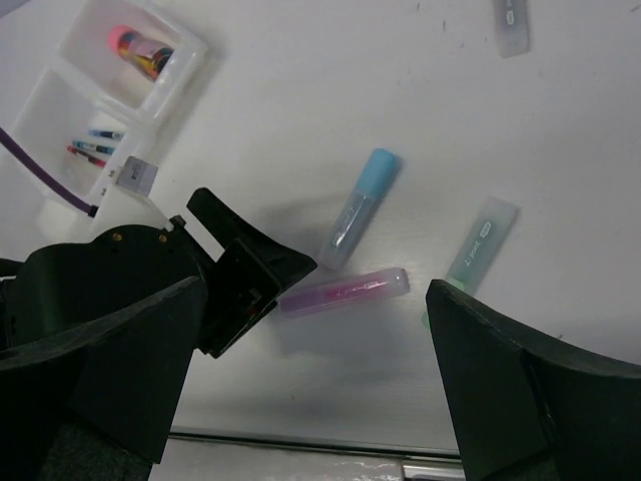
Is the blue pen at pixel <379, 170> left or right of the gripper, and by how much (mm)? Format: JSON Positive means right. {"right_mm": 48}
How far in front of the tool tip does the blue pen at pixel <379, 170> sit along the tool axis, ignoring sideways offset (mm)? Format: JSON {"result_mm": 188}
